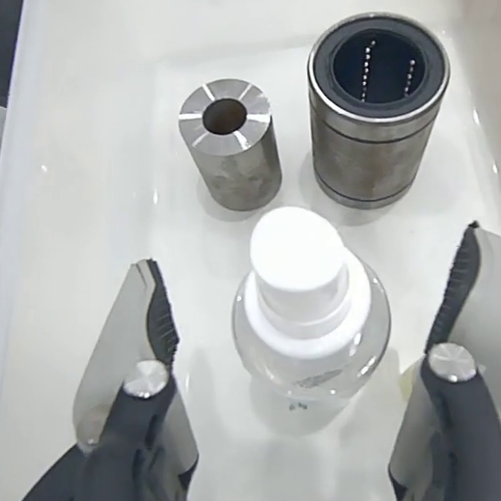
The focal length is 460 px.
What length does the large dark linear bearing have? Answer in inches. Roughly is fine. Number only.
3
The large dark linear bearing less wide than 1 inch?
no
